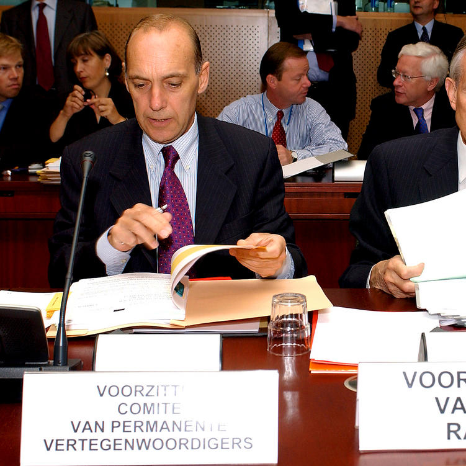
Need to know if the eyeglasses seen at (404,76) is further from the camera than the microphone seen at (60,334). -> Yes.
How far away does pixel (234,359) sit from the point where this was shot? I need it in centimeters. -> About 160.5 cm.
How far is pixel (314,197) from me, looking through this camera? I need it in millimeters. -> About 2996 mm.
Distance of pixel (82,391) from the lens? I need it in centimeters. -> About 133.7 cm.
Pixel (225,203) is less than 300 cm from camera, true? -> Yes.
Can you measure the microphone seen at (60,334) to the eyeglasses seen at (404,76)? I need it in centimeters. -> About 275.4 cm.
